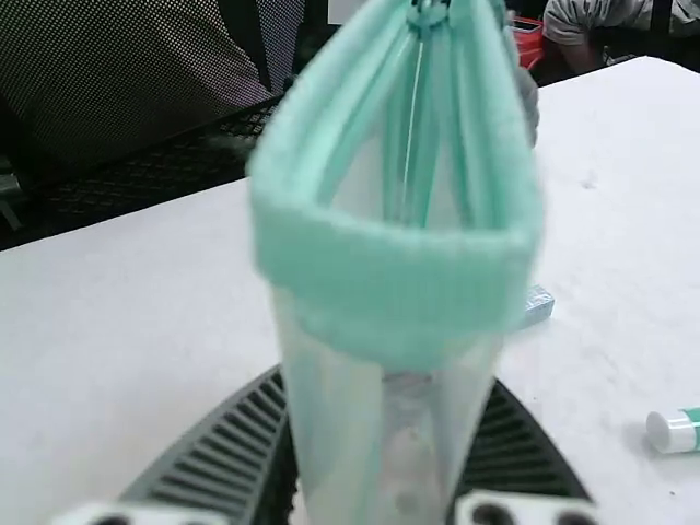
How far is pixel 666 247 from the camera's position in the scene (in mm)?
335

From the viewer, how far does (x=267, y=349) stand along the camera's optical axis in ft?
0.989

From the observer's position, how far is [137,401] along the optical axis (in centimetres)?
28.5

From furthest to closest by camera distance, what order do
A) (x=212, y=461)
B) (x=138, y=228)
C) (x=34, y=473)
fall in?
(x=138, y=228) → (x=34, y=473) → (x=212, y=461)

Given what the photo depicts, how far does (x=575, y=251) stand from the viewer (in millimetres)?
340

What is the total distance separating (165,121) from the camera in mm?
661

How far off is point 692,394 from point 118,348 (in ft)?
1.081

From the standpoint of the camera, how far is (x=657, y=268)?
1.056 ft

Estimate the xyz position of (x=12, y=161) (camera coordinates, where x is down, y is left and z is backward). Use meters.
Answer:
(-0.127, 0.414, -0.607)

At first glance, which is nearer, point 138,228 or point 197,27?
point 138,228

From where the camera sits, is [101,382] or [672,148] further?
[672,148]

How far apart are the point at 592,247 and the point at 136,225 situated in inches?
13.69

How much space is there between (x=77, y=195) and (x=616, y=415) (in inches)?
25.84

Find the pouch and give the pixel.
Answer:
[394,252]

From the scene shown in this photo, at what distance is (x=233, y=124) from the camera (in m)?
0.711

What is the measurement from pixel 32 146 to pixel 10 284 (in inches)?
12.29

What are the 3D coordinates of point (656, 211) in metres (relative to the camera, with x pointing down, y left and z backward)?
(-0.039, -0.224, -0.363)

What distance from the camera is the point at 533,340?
0.951ft
